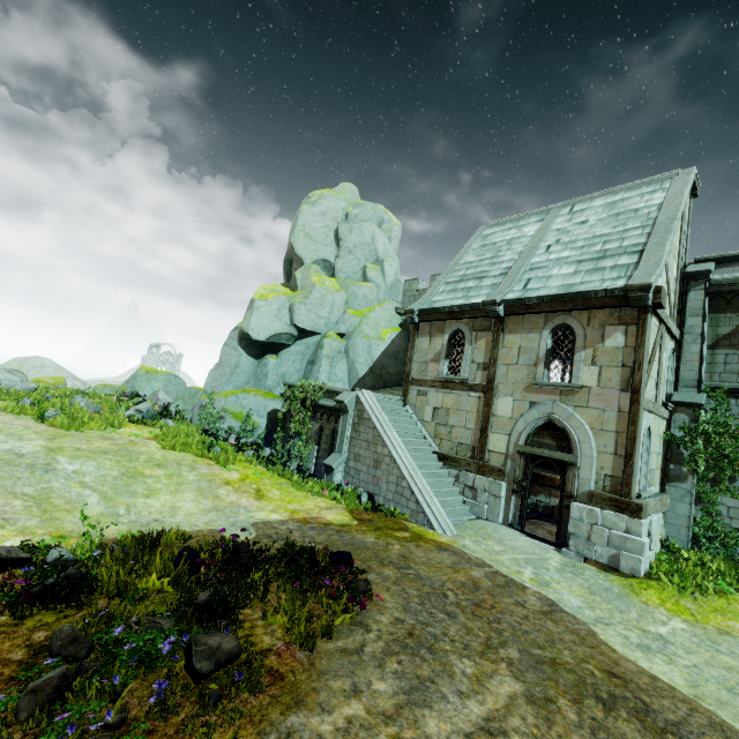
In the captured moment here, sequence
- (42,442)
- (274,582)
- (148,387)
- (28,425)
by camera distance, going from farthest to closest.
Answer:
(148,387) > (28,425) > (42,442) > (274,582)

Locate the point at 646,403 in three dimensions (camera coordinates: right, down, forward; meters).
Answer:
(7.73, 0.95, 10.33)

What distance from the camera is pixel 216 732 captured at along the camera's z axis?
11.6ft

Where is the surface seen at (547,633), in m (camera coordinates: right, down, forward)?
(3.02, 4.47, 6.26)

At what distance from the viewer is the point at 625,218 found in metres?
13.1

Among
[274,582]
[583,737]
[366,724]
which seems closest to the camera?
[366,724]

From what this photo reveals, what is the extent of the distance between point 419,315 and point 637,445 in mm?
9003

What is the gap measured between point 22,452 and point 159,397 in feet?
35.8

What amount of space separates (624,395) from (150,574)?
11597 mm

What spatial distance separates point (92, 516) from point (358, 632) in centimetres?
647

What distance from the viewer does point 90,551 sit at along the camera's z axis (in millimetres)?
6418

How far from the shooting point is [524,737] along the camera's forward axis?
4.16 m

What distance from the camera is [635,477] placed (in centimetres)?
977

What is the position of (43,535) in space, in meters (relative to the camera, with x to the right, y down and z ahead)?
(-6.07, 3.08, 6.87)

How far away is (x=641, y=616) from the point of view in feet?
24.4

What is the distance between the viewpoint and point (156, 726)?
11.6 feet

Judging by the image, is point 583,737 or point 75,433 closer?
point 583,737

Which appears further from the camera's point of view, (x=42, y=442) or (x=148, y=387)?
(x=148, y=387)

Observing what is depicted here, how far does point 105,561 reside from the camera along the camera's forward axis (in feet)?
19.7

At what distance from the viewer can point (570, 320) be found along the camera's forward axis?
454 inches

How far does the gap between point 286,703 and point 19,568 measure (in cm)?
487

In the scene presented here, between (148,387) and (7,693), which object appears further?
(148,387)

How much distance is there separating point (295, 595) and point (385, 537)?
4.20 meters
